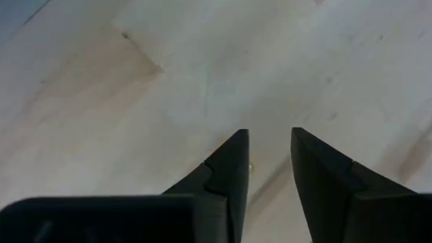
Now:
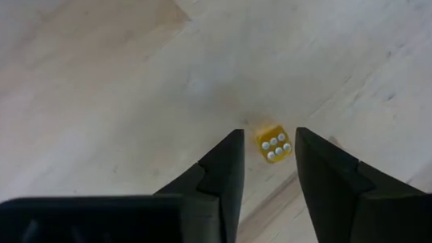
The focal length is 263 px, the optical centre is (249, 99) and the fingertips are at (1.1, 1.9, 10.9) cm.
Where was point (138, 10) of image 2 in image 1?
[119, 68]
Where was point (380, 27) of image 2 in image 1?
[319, 59]
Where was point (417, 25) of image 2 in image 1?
[350, 54]
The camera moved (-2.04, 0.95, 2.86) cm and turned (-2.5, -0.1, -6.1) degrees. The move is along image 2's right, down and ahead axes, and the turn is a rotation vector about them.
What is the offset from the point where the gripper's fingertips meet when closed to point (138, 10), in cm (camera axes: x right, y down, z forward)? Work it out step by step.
Same point in image 1: (119, 68)
Lens distortion: small
Without the rotation = (119, 68) rotated by (2.5, 0.1, 6.1) degrees = (123, 43)
Disparity in y = 43 - 10 = 33 px
Pixels from centre = 43 - 99 = -56 px
Depth = (focal length * move down - pixels from centre * move ahead) / disparity = (263 * 0.95 - (-56) * 2.86) / 33 = (249.85 - (-160.16)) / 33 = 410.01 / 33 = 12.4 cm
Right of the camera = (x - centre x) * depth / focal length = (138 - 249) * 12.4 / 263 = -5.2 cm
Down from the camera = (y - centre y) * depth / focal length = (10 - 99) * 12.4 / 263 = -4.2 cm
From the fingertips = (right, down, depth) - fingertips = (-5.2, -4.2, 12.4) - (1.1, 1.9, 10.9) = (-6.3, -6.1, 1.5) cm
Between the fingers? no
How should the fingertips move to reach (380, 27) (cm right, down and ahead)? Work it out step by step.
Same point in image 1: (319, 59)
Lens distortion: small
Without the rotation = (319, 59) rotated by (2.5, 0.1, 6.1) degrees = (324, 55)
Disparity in x = 324 - 380 = -56 px
Pixels from centre = 324 - 249 = 75 px
Depth = (focal length * move right - pixels from centre * move ahead) / disparity = (263 * (-2.04) - 75 * 2.86) / (-56) = (-536.52 - 214.5) / (-56) = -751.02 / (-56) = 13.4 cm
Right of the camera = (x - centre x) * depth / focal length = (380 - 249) * 13.4 / 263 = 6.7 cm
Down from the camera = (y - centre y) * depth / focal length = (27 - 99) * 13.4 / 263 = -3.7 cm
From the fingertips = (right, down, depth) - fingertips = (6.7, -3.7, 13.4) - (1.1, 1.9, 10.9) = (5.6, -5.6, 2.5) cm
Between the fingers? no
